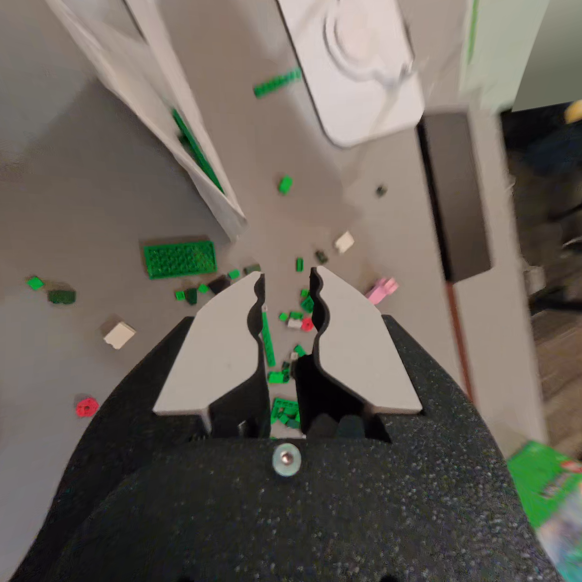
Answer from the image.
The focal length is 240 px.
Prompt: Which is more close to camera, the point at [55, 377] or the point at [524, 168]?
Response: point at [55, 377]

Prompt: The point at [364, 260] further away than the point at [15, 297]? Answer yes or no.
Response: yes

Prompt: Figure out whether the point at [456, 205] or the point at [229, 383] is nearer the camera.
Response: point at [229, 383]

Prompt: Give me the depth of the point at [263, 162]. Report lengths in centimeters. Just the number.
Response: 27.6

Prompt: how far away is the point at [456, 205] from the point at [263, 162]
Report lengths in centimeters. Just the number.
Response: 30.2

